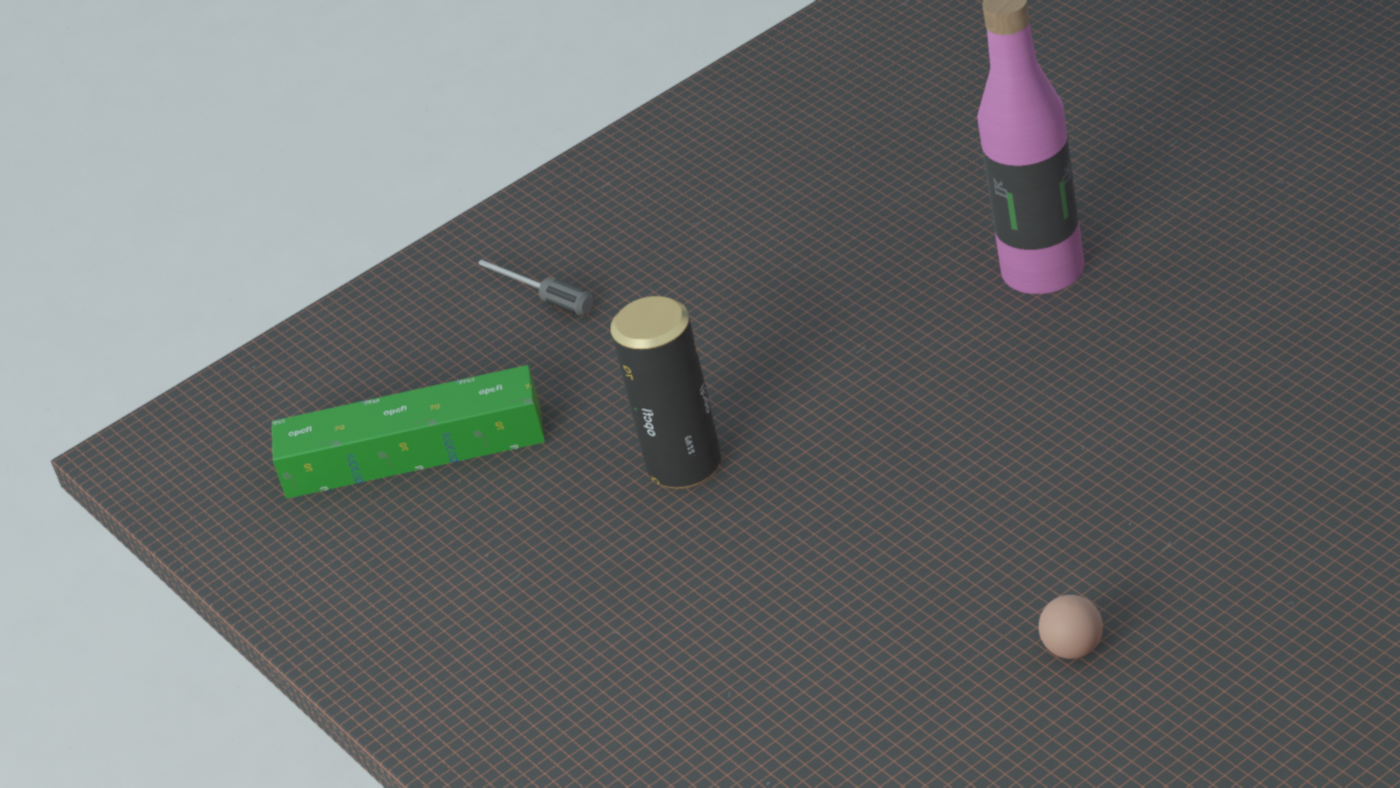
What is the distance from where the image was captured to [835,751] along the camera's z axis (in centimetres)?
202.1

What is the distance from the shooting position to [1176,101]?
8.110 feet

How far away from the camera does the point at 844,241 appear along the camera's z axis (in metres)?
2.41

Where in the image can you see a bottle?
(1027, 160)

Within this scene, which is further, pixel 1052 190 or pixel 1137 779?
pixel 1052 190

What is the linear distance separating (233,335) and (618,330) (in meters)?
1.48

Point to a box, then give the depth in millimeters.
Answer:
(407,431), 2277 millimeters

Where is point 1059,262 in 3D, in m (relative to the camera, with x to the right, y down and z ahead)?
(0.255, -0.093, 2.311)

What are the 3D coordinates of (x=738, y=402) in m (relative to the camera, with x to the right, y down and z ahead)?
(0.027, 0.006, 2.294)

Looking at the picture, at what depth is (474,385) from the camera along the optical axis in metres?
2.30

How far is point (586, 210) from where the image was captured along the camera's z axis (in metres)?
2.50

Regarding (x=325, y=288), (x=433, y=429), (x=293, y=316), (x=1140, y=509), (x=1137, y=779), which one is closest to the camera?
(x=1137, y=779)

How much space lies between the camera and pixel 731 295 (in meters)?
2.39

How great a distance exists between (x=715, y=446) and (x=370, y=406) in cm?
25.7

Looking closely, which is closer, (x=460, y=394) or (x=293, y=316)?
(x=460, y=394)

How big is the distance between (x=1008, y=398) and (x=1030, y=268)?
0.12 m

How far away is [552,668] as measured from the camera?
2123 mm

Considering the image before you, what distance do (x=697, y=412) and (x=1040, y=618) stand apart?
29.7 centimetres

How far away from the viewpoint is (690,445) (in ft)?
7.24
